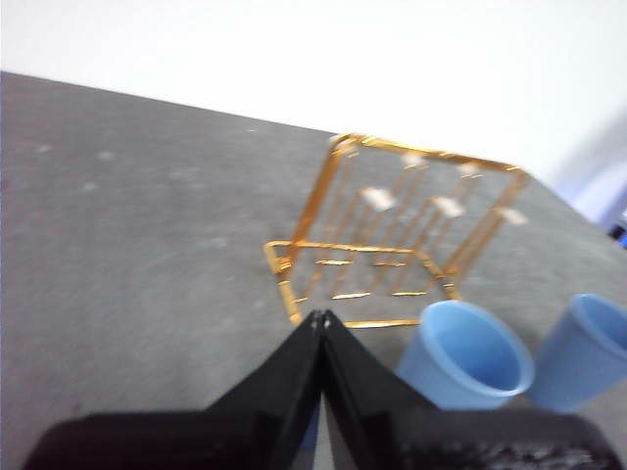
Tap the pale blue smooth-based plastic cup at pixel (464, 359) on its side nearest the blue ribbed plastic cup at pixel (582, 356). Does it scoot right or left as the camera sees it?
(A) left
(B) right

A

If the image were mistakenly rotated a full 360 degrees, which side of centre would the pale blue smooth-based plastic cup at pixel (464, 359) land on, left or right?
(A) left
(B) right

B

